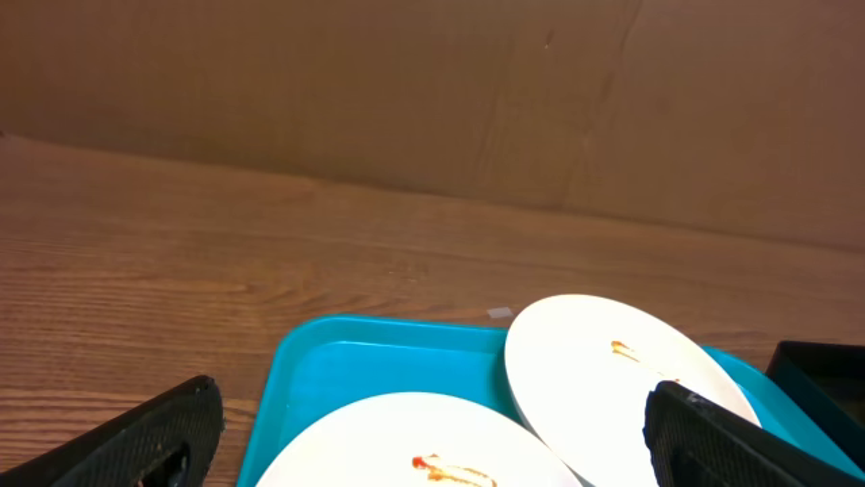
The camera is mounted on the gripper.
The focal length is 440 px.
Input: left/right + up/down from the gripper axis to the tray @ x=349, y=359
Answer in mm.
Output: Left by 63 mm, down by 149 mm.
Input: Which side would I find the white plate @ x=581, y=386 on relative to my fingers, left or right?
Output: Right.
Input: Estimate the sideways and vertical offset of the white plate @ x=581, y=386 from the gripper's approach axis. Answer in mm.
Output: Right by 116 mm, down by 178 mm.
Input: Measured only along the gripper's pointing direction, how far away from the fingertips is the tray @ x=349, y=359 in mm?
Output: Approximately 186 mm.
